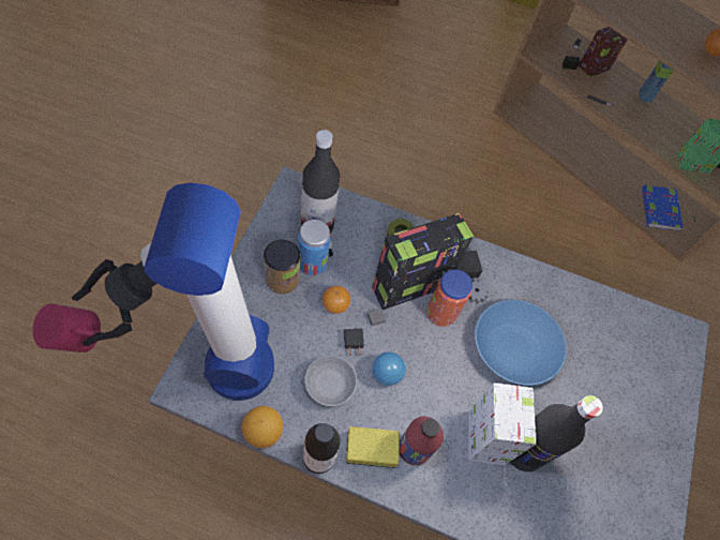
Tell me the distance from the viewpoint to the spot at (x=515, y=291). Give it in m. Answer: 1.38 metres.
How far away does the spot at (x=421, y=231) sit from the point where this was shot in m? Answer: 1.18 metres.
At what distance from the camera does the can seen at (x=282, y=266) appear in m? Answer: 1.23 metres.
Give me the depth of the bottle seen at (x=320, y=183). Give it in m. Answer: 1.23 metres.
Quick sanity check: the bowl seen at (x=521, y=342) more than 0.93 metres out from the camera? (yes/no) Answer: Yes.
